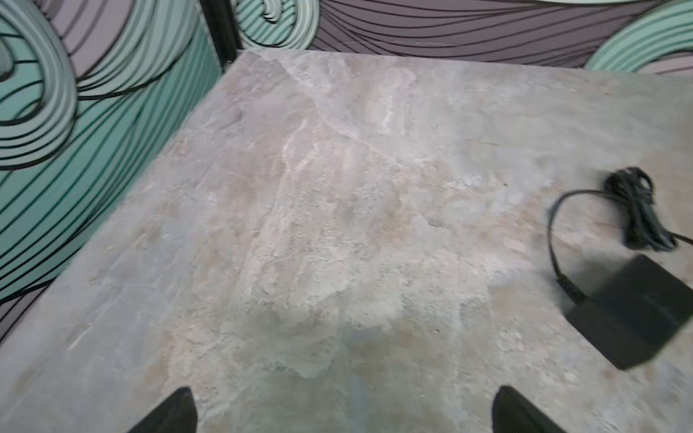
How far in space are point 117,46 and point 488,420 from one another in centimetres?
40.6

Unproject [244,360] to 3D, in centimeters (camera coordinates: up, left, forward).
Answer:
(-7.7, 5.8, 17.5)

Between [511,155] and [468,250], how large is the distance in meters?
0.107

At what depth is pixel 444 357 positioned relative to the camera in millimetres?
172

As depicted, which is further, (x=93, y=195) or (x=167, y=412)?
(x=93, y=195)

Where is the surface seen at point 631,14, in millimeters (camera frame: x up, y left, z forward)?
(197, -298, 331)

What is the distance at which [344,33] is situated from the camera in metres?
0.405

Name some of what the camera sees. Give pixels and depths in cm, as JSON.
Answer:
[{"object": "small black adapter", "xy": [633, 311], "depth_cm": 15.9}]

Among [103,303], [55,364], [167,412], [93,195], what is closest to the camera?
[167,412]

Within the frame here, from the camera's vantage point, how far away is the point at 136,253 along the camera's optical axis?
223 millimetres

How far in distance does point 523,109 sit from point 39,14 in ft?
1.359

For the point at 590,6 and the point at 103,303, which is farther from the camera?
the point at 590,6

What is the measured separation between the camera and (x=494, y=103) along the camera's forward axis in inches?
12.37

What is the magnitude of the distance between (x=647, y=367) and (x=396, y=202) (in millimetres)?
168

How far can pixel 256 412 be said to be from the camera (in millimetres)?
159

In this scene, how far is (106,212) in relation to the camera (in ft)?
1.003

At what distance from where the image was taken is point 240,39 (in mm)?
437

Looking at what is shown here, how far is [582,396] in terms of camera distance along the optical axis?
159 mm
